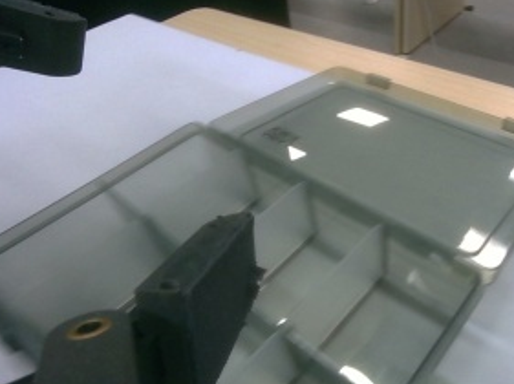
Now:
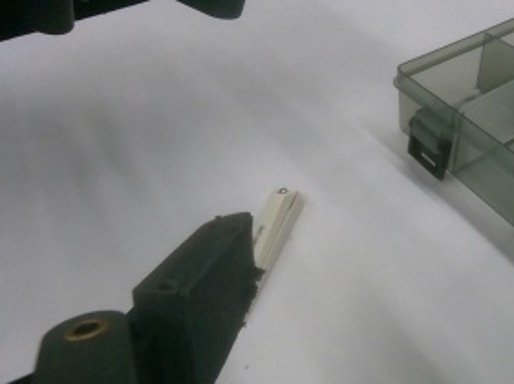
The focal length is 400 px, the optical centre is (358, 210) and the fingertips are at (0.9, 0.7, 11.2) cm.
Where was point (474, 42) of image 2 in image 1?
[81, 197]
